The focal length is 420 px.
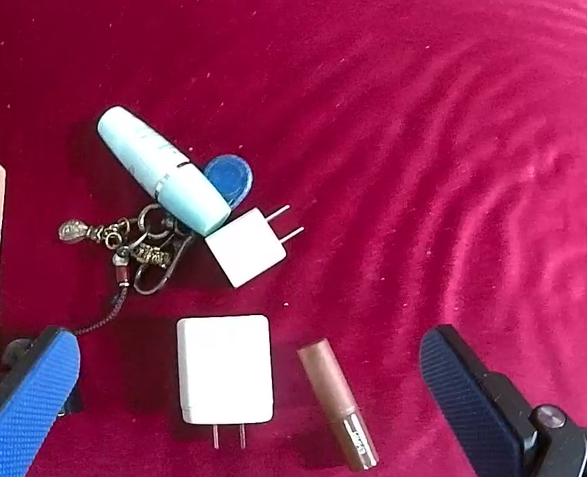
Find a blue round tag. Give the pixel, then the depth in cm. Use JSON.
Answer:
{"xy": [229, 173], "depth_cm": 21.5}

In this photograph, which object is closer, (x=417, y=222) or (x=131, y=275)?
(x=131, y=275)

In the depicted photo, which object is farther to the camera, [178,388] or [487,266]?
[487,266]

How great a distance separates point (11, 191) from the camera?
0.651 ft

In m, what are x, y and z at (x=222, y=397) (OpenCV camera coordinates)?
(-0.030, 0.072, 0.175)

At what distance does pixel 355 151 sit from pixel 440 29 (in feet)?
0.418

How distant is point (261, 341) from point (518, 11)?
334mm

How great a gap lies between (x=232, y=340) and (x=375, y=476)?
0.374 ft

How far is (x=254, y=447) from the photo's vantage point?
0.193 m

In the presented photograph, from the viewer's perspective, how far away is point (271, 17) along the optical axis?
0.243 m

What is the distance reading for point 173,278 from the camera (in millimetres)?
205

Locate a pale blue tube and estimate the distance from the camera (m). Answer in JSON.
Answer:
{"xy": [160, 166], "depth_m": 0.192}

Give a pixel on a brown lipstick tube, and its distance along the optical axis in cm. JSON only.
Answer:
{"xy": [339, 396], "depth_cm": 19.1}

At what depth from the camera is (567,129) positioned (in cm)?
26.4

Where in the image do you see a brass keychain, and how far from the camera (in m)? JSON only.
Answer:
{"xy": [133, 244], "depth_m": 0.191}

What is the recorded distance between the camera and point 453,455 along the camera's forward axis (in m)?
0.206

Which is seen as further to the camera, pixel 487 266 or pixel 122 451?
pixel 487 266

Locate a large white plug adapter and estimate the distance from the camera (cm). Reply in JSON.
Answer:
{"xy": [225, 369], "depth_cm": 17.7}

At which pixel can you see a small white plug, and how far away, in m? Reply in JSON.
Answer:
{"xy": [247, 247], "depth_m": 0.190}

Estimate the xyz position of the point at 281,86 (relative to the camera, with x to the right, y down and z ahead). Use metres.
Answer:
(-0.006, -0.090, 0.233)

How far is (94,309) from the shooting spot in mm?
195

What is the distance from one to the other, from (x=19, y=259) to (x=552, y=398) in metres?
0.340

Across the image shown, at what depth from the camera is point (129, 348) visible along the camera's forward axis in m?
0.194
